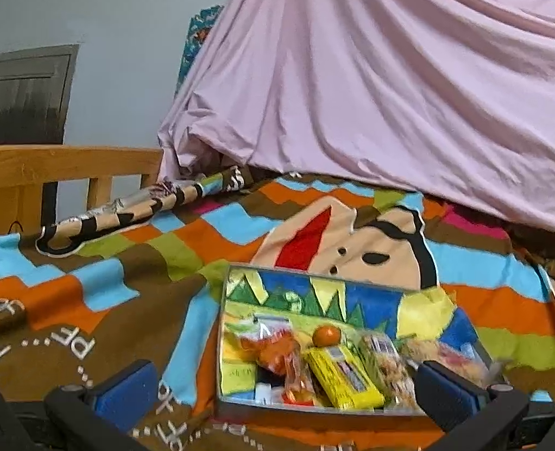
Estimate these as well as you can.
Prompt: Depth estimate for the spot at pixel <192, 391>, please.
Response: Approximately 340 mm.

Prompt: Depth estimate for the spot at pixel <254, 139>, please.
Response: Approximately 954 mm.

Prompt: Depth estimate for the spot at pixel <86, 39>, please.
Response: Approximately 1292 mm.

